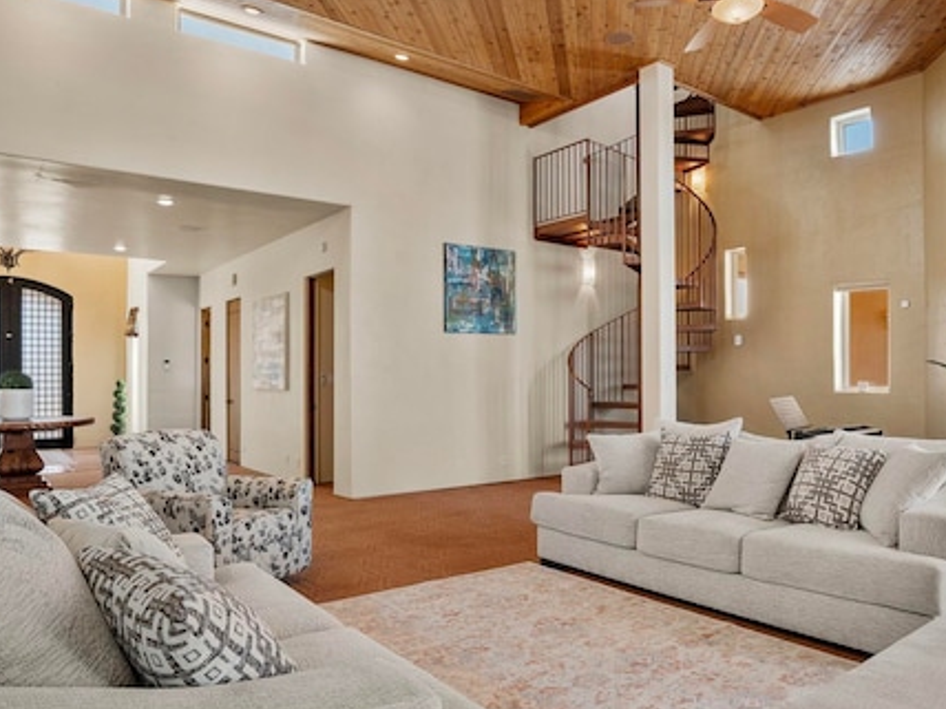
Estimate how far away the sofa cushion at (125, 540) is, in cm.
185.4
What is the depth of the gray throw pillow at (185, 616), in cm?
133.8
